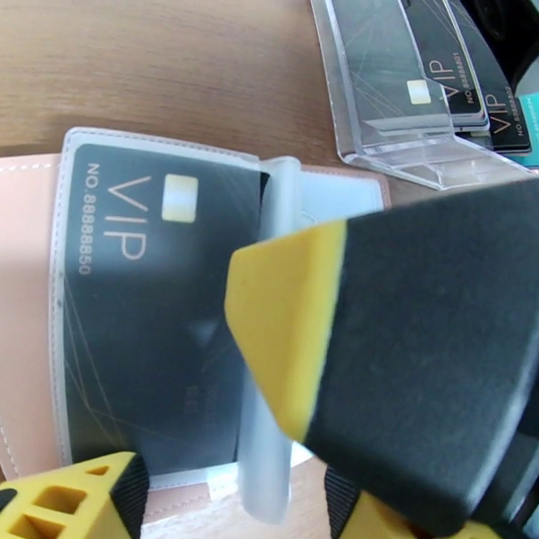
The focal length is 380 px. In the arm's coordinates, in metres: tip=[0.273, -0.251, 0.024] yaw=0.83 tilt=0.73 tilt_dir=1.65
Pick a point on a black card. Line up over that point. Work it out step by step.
Black card: at (159, 222)
Spot straight below the gripper: (223, 444)
Error right in the image ≈ -0.021 m
Error up in the image ≈ 0.062 m
Image right, in the arm's axes = (cos(yaw), sin(yaw)) = (cos(0.83), sin(0.83)) = (0.675, 0.738)
Image up, in the arm's axes = (-sin(yaw), cos(yaw)) = (-0.738, 0.675)
Move = error right × image right + error up × image up = -0.021 × (0.675, 0.738) + 0.062 × (-0.738, 0.675) = (-0.060, 0.026) m
Target = tip + move = (0.273, -0.251) + (-0.060, 0.026) = (0.213, -0.225) m
Distance to move = √((-0.060)² + 0.026²) = 0.065 m
Lined up before moving (within 0.02 m)? 0.065 ≥ 0.02, so no
